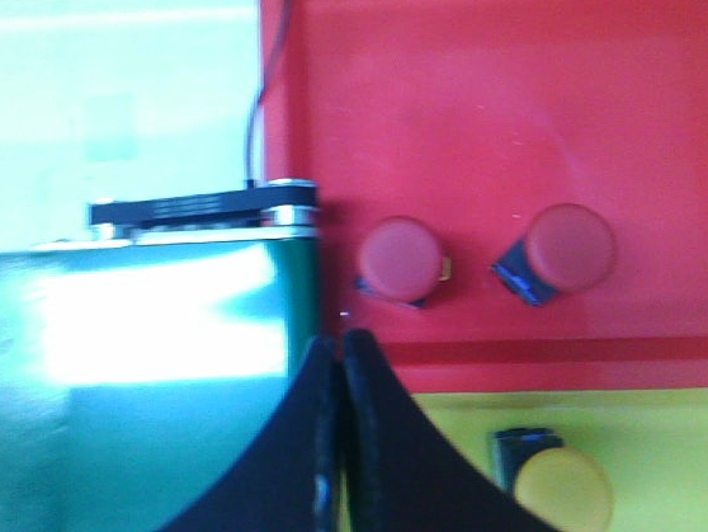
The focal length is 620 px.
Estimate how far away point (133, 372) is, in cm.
27.7
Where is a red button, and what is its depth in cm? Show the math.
Position in the image: (570, 240)
Edges: (533, 222), (608, 272)
Span in pixels = √((608 − 533)² + (272 − 222)²) = 90 px
True span ≈ 3.7 cm
Depth = focal length × true span / span in pixels = 620 × 3.7 / 90 = 25.5 cm
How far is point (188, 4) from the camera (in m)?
0.39
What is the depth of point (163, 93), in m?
0.38
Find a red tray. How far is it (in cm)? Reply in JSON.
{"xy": [480, 75], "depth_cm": 37.0}
